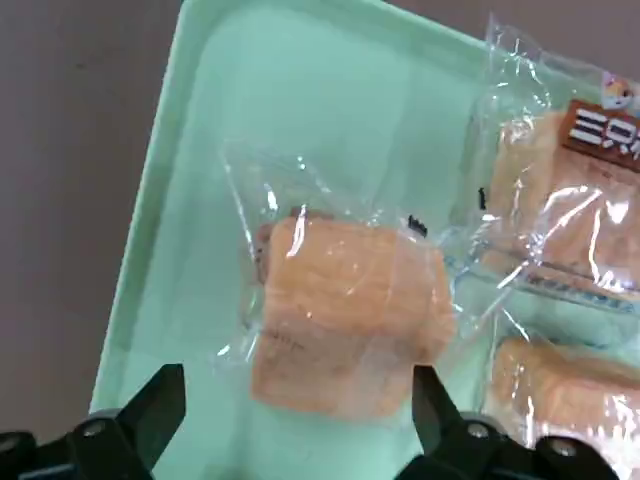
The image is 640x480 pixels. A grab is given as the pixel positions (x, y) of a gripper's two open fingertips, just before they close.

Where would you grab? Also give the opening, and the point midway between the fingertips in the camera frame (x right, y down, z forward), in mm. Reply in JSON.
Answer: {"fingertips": [[243, 298], [417, 377]], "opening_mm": 86, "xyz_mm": [5, 41, 169]}

